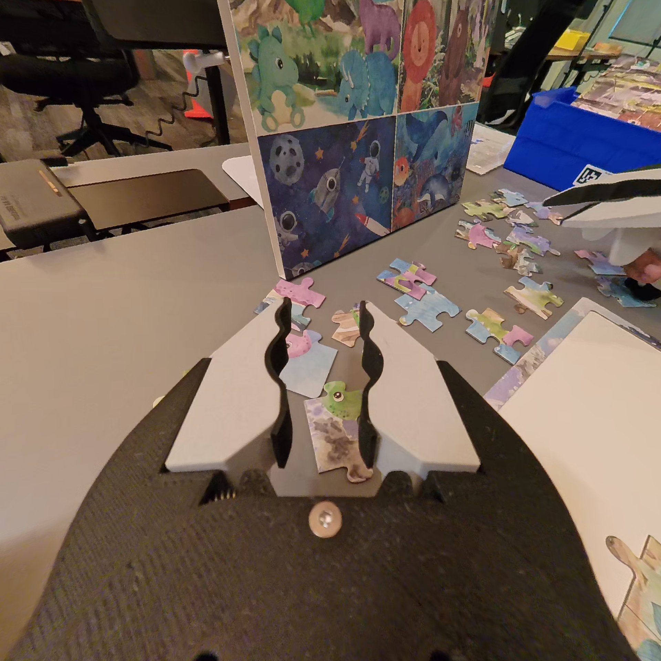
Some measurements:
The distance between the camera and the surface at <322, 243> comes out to 26.2 cm.
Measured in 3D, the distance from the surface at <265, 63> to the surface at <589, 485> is 33.0 cm.
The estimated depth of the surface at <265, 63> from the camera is 17.1 cm.
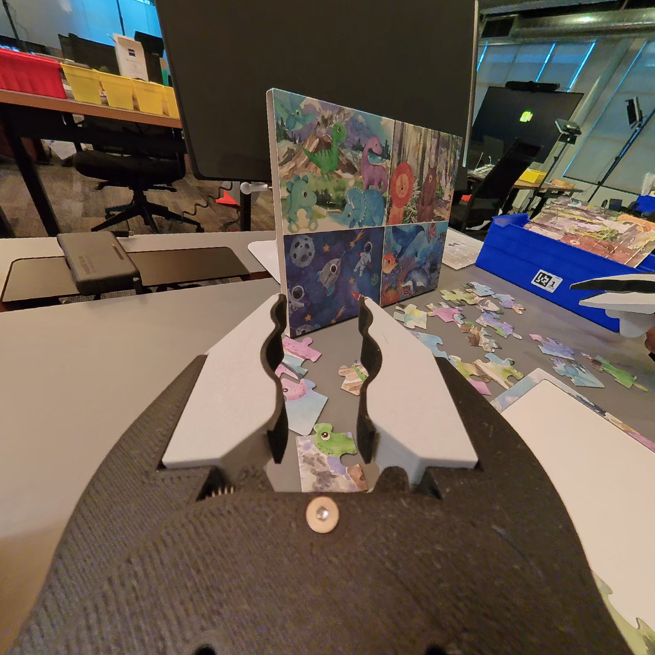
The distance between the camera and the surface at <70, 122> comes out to 114.0 cm.
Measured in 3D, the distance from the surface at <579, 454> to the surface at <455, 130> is 46.5 cm.
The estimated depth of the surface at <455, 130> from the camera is 43.3 cm.
